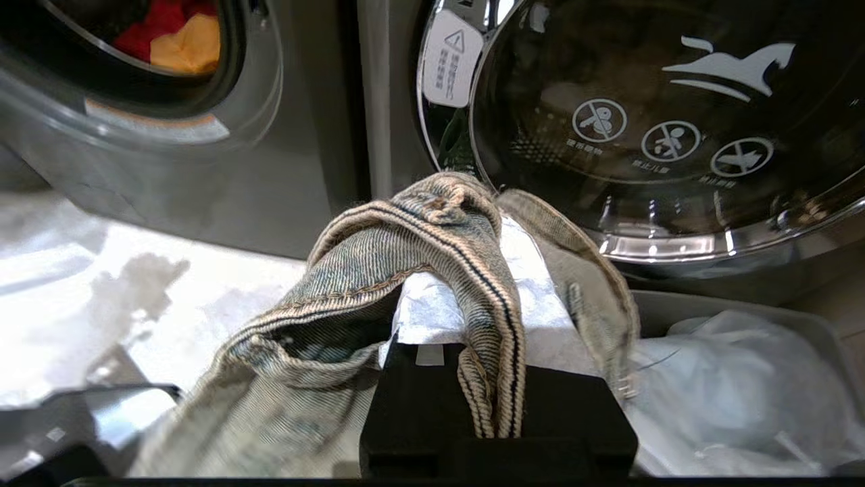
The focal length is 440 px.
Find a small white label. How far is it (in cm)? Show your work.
Position in the image: (455, 41)
Opposite edges: (423, 52), (475, 64)
Size in the image = √((475 - 423)² + (64 - 52)²) = 53 px
Physical size ≈ 5.2 cm
Depth = focal length · physical size / size in the image = 440 · 5.2 / 53 = 43.2 cm
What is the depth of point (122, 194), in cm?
81.3
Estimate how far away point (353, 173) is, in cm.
69.0
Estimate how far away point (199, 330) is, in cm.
85.4
